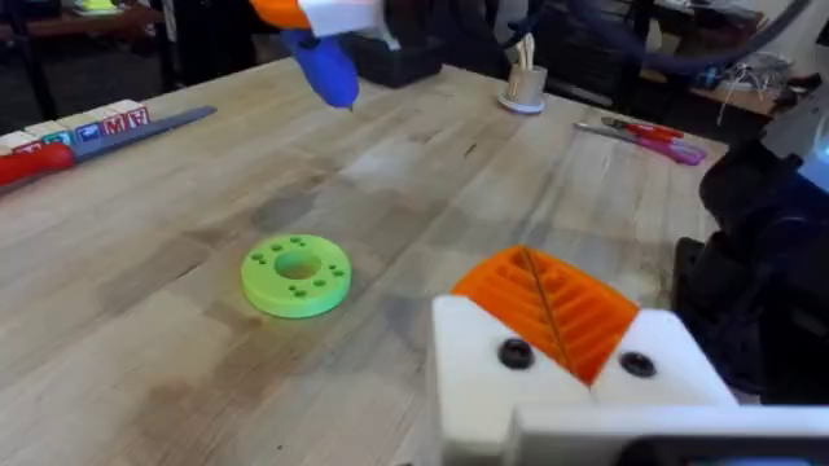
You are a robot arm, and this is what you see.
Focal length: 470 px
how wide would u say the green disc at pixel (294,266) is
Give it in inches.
roughly 3.3 inches
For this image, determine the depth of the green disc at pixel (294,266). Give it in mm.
roughly 408 millimetres
